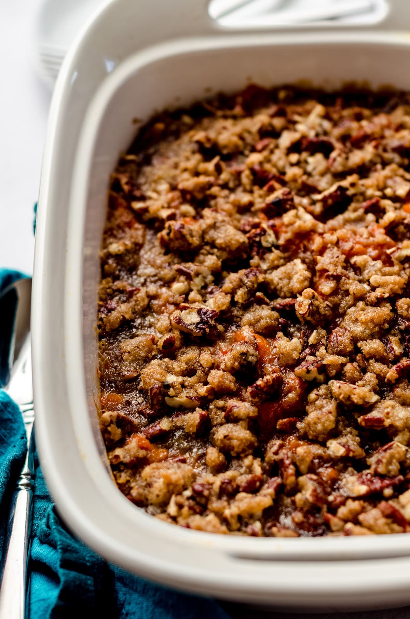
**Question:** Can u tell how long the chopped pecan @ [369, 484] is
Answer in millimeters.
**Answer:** I'd put the chopped pecan @ [369, 484] at 21mm.

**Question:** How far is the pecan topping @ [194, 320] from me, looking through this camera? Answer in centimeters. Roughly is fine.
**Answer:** The camera is 32cm from the pecan topping @ [194, 320].

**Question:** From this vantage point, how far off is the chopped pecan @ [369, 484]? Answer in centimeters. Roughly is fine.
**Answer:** 28cm.

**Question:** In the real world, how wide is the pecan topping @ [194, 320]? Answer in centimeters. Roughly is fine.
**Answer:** Something like 1cm.

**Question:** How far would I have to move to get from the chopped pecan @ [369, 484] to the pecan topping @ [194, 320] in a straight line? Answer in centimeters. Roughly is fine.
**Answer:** Roughly 9cm in a straight line.

